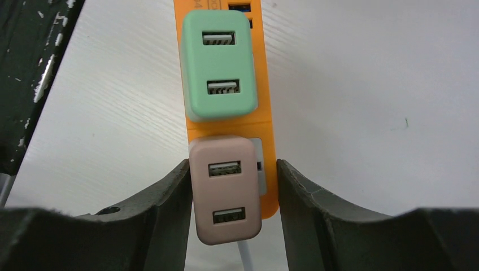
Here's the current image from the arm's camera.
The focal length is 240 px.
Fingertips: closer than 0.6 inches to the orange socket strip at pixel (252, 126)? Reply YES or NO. NO.
